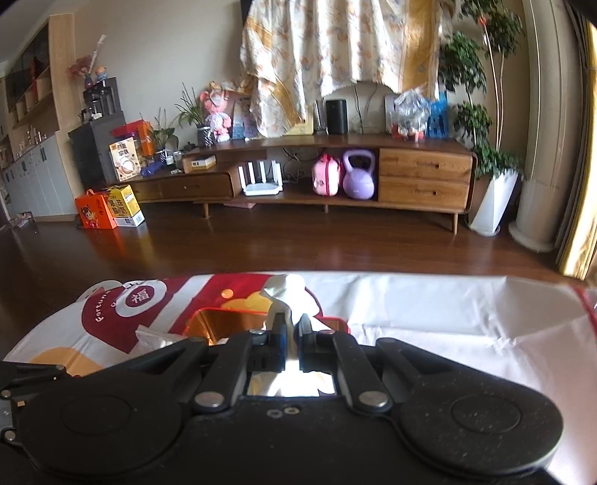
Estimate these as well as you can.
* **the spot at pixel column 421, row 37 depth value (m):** 1.016
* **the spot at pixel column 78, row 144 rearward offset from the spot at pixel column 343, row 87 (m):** 0.303
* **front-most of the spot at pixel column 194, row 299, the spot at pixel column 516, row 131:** spot at pixel column 194, row 299
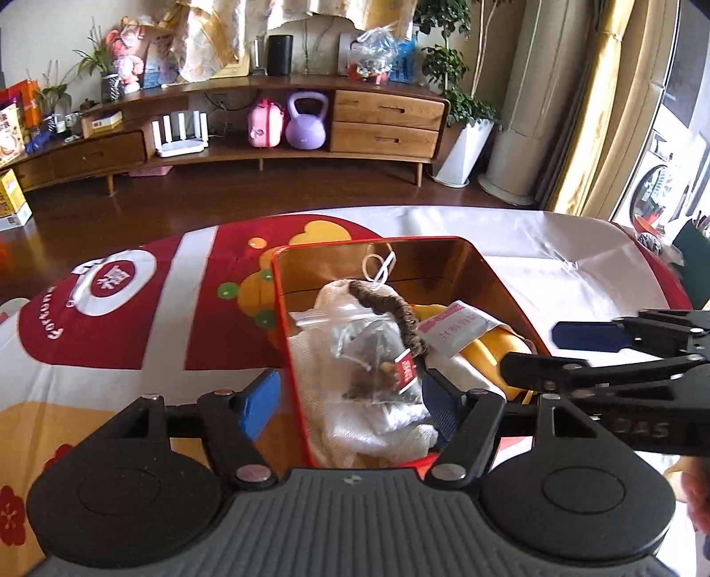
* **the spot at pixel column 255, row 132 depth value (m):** 1.247
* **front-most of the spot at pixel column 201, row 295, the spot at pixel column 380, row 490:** spot at pixel column 380, row 490
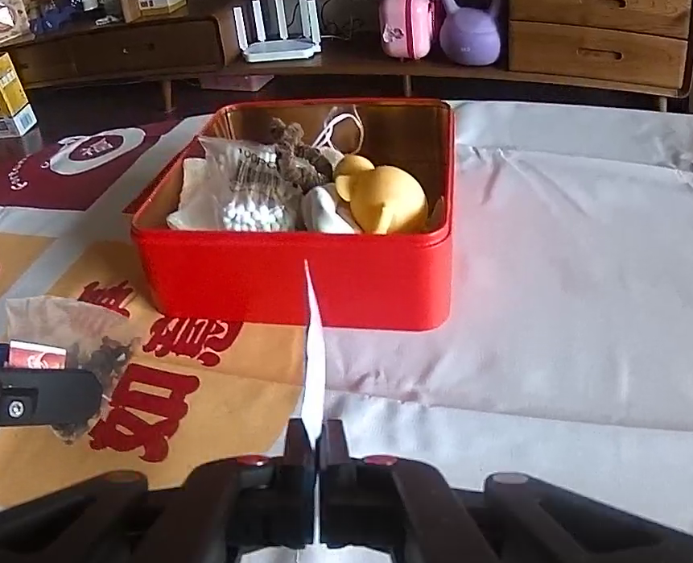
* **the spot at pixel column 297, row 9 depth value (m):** 1.709
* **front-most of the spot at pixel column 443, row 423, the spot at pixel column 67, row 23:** spot at pixel column 443, row 423
